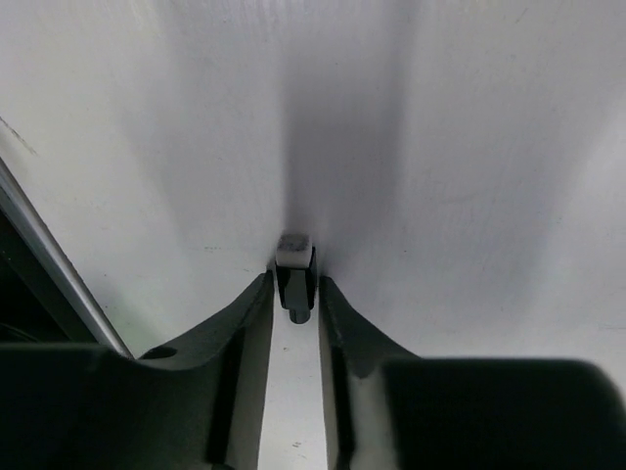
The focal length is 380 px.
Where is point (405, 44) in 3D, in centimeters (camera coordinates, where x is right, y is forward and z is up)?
(2.3, 9.4, 4.8)

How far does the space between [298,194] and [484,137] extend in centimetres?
5.9

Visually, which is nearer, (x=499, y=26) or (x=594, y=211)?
(x=499, y=26)

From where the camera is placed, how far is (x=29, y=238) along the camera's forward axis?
6.14 inches

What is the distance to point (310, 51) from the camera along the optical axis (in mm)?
98

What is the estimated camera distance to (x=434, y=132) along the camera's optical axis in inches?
4.26

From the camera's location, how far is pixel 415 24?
9.1cm

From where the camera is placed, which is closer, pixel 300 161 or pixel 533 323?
pixel 300 161

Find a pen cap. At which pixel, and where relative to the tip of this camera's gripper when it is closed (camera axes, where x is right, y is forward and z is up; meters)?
[294,273], offset (0.000, -0.011, 0.005)

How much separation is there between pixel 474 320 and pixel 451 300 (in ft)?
0.055

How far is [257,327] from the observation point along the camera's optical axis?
11.5 centimetres

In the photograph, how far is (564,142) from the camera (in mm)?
105

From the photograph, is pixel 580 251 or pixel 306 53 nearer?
pixel 306 53

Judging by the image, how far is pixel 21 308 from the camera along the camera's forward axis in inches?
6.83

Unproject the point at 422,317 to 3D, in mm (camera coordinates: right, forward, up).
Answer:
(47, 162, -34)

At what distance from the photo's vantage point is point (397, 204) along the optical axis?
0.412ft

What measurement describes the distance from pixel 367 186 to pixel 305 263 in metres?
0.035

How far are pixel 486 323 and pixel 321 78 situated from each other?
0.393 feet
